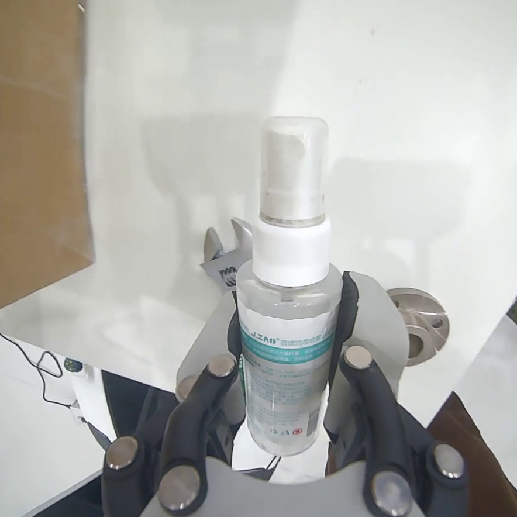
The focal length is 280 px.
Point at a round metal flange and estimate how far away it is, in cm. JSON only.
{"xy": [422, 330], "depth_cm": 16.8}
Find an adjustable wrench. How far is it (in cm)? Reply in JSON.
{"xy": [226, 251], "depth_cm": 18.3}
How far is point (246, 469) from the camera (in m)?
0.739
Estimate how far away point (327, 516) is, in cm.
5.4
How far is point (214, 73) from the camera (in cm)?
14.0
